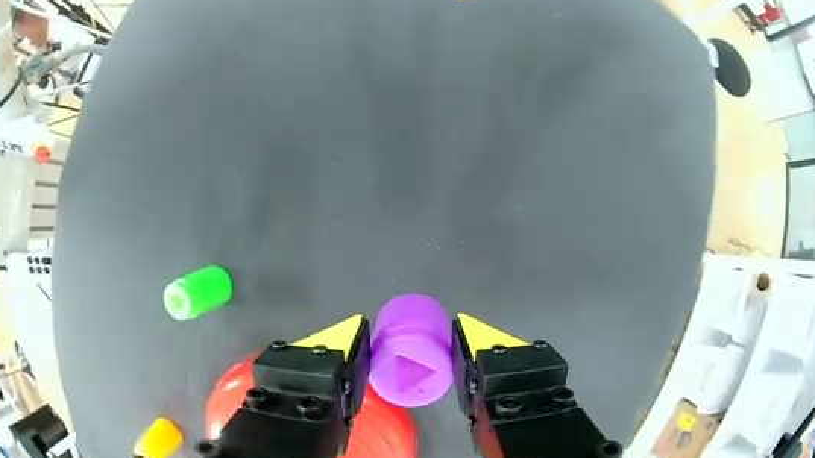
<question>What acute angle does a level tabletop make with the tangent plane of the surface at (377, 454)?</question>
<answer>around 3 deg</answer>
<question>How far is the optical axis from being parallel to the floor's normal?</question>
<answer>around 5 deg</answer>
